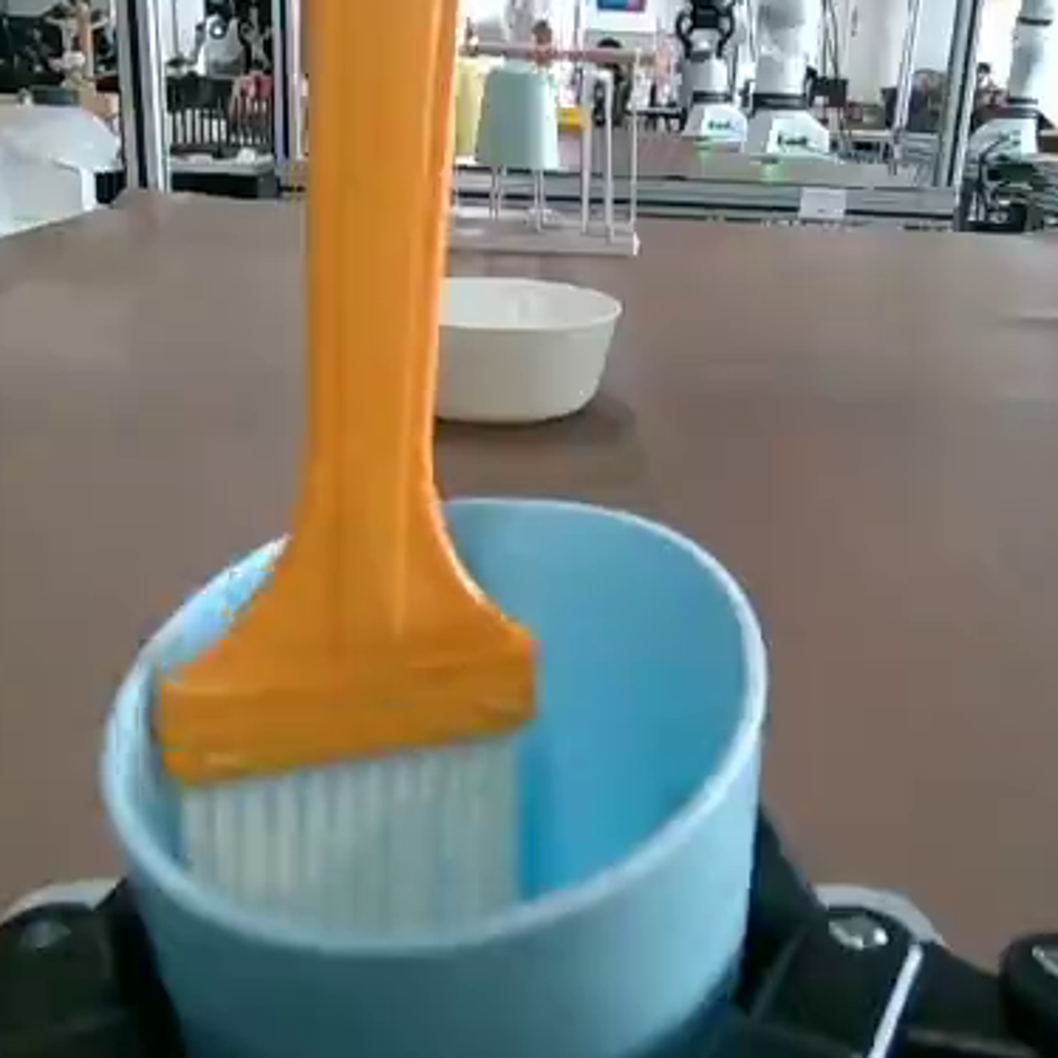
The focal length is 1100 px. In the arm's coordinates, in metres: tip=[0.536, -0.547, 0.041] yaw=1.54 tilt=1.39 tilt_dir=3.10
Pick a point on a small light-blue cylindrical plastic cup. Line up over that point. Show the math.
Small light-blue cylindrical plastic cup: at (490, 1002)
Going straight down, the gripper lands at: (493, 807)
Error right in the image ~ 0.004 m
Error up in the image ~ -0.066 m
Image right, in the arm's axes = (cos(yaw), sin(yaw)) = (cos(1.54), sin(1.54)) = (0.031, 1.000)
Image up, in the arm's axes = (-sin(yaw), cos(yaw)) = (-1.000, 0.031)
Move = error right * image right + error up * image up = 0.004 * (0.031, 1.000) + (-0.066) * (-1.000, 0.031) = (0.066, 0.002) m
Goal = tip + move = (0.536, -0.547) + (0.066, 0.002) = (0.602, -0.545) m
Length of the move = sqrt(0.066**2 + 0.002**2) = 0.066 m
Lined up already (within 0.02 m)? 0.066 >= 0.02, so no
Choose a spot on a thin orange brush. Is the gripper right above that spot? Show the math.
Thin orange brush: at (371, 298)
Going straight down, the gripper lands at: (493, 807)
Error right in the image ~ -0.010 m
Error up in the image ~ -0.035 m (as if seen from straight overhead; perspective puts the point's pixel above the landing spot)
Image right, in the arm's axes = (cos(yaw), sin(yaw)) = (cos(1.54), sin(1.54)) = (0.031, 1.000)
Image up, in the arm's axes = (-sin(yaw), cos(yaw)) = (-1.000, 0.031)
Move = error right * image right + error up * image up = -0.010 * (0.031, 1.000) + (-0.035) * (-1.000, 0.031) = (0.035, -0.011) m
Goal = tip + move = (0.536, -0.547) + (0.035, -0.011) = (0.571, -0.558) m
Length of the move = sqrt(0.035**2 + (-0.011)**2) = 0.037 m
Lined up (within 0.02 m)? 0.037 >= 0.02, so no
